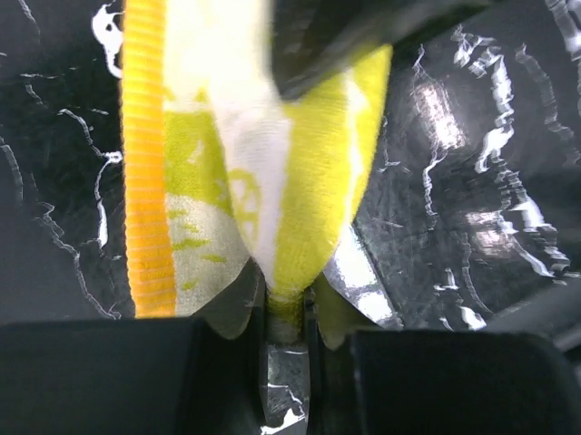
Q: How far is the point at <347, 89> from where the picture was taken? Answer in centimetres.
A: Around 10.9 cm.
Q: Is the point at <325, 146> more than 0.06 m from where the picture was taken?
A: yep
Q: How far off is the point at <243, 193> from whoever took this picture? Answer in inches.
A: 4.7 in.
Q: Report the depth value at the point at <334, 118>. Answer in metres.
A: 0.110 m from the camera.
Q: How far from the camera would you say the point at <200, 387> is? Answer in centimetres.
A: 4.5 cm from the camera.
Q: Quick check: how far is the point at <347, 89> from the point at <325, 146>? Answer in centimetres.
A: Just about 1.9 cm.
